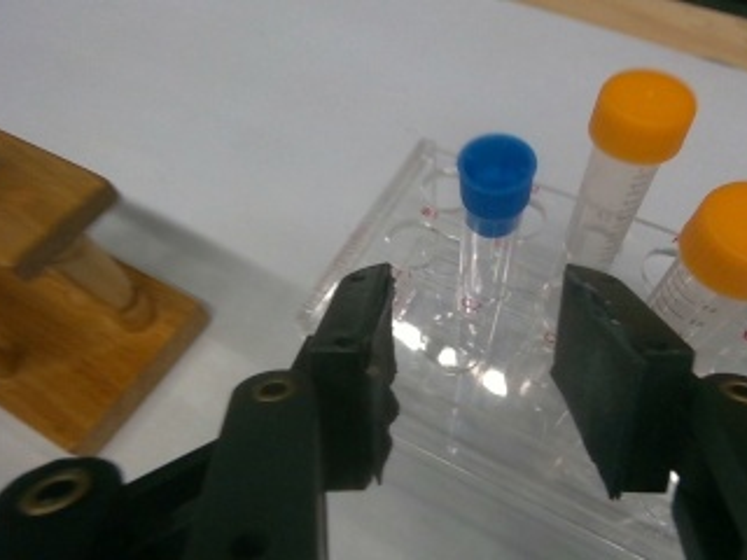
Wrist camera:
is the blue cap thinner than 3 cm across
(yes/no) Yes
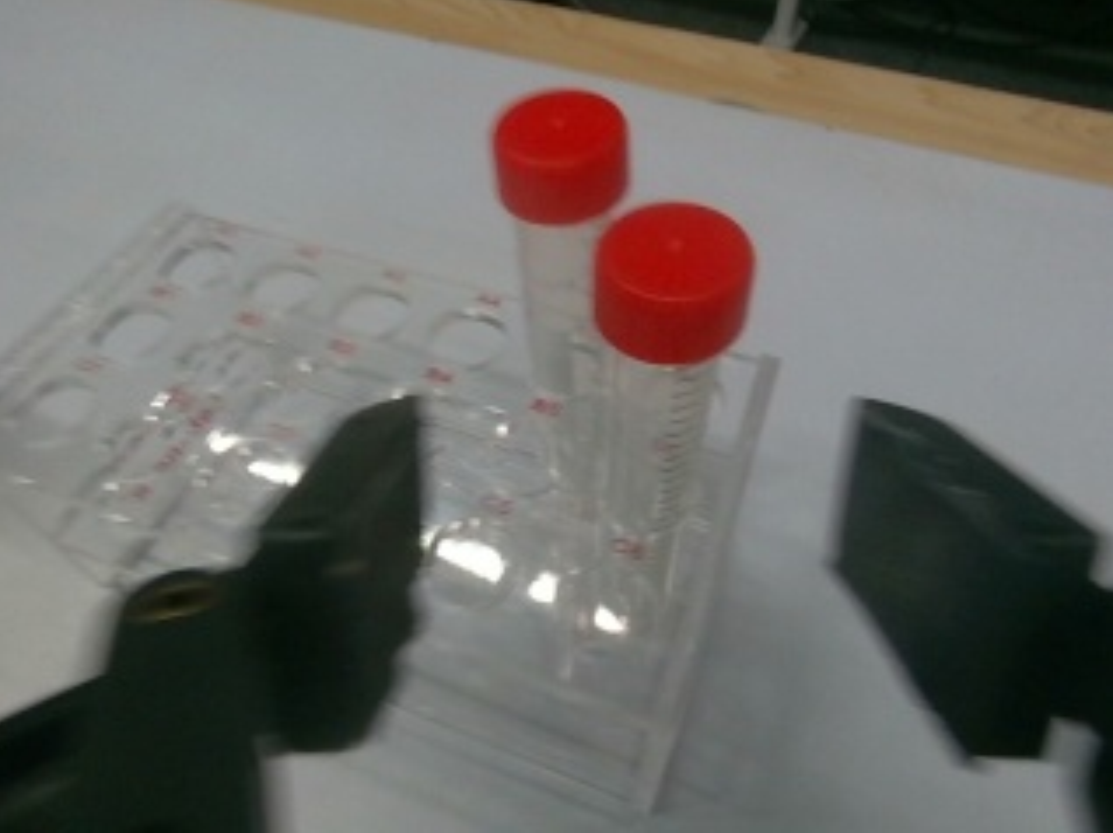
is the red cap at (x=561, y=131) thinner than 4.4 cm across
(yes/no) Yes
